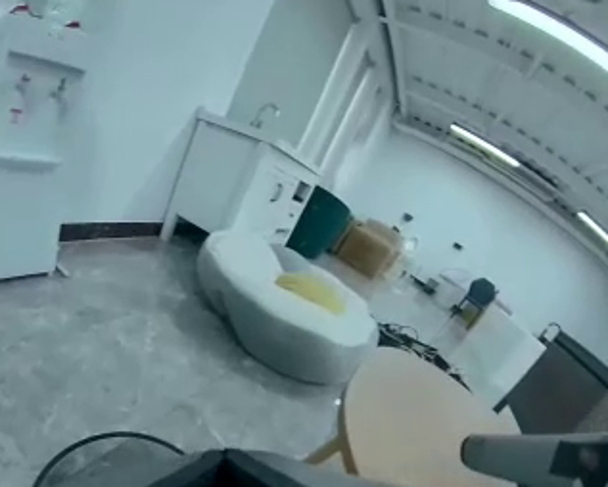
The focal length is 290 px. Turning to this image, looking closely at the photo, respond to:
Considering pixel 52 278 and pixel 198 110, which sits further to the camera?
pixel 198 110

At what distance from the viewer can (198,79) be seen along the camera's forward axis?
56.63 inches

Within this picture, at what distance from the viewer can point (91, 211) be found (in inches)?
46.16

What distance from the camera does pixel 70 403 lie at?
451 millimetres

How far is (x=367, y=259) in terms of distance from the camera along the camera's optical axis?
3.944 m

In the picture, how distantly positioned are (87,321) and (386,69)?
4.941 meters

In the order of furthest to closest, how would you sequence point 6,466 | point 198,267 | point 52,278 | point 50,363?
point 198,267
point 52,278
point 50,363
point 6,466

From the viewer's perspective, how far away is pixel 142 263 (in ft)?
4.148

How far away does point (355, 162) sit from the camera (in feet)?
17.145

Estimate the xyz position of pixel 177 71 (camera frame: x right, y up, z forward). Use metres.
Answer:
(-0.565, 0.880, 1.294)

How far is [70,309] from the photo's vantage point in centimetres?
72.6

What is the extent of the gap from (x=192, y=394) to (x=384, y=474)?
2.160ft

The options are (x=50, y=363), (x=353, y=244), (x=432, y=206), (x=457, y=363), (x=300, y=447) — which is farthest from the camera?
(x=432, y=206)

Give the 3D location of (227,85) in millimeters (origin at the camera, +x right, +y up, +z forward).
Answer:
(-407, 962, 1655)

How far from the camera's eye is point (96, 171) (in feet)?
3.682

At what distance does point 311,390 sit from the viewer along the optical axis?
1.022m

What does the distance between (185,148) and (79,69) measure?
0.924m

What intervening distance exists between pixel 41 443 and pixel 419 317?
363.7 cm

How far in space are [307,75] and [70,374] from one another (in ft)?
9.858

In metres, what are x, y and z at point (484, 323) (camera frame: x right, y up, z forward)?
(2.467, -0.943, 3.714)

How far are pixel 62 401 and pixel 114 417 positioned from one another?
0.134 m

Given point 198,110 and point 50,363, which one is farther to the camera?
point 198,110

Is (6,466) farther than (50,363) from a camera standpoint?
No
